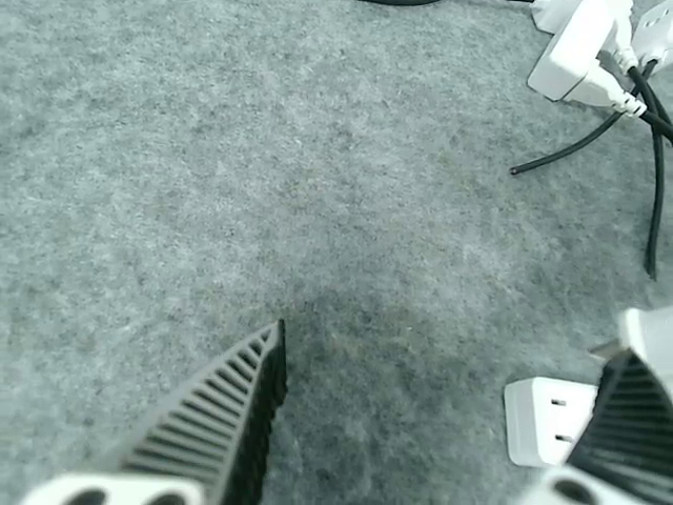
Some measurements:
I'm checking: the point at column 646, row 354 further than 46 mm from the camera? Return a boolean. True
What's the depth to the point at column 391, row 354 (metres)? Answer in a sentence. The z-distance from the camera to the point at column 391, row 354 is 0.178 m.
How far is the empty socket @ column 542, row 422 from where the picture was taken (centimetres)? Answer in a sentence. In this image, the depth of the empty socket @ column 542, row 422 is roughly 16.4 cm.
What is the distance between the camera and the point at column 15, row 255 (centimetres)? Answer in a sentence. Relative to the camera, the point at column 15, row 255 sits at a depth of 15.4 cm.
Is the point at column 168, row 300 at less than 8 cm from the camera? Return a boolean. False
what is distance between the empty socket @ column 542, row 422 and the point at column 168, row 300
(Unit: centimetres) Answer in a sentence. The real-world distance between the empty socket @ column 542, row 422 and the point at column 168, row 300 is approximately 13.5 cm.
